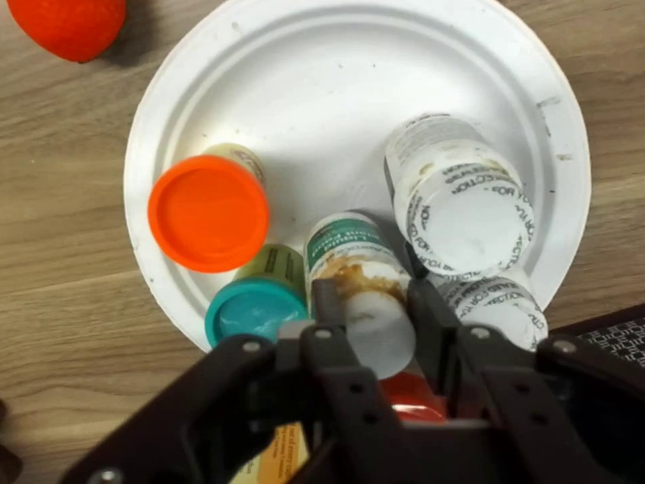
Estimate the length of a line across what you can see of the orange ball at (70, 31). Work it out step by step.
True size ≈ 3.5 cm
Edge pixels: (24, 31), (118, 31)
Size in the image = 118 − 24 = 94 px
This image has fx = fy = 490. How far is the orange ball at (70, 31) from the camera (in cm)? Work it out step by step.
Distance from the camera = focal length × true size ÷ size in the image = 490 × 3.5 ÷ 94 = 18.2 cm
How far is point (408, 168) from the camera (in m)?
0.187
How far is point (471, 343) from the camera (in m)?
0.124
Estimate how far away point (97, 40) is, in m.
0.200
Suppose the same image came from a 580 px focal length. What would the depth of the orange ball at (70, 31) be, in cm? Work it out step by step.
Distance from the camera = focal length × true size ÷ size in the image = 580 × 3.5 ÷ 94 = 21.6 cm
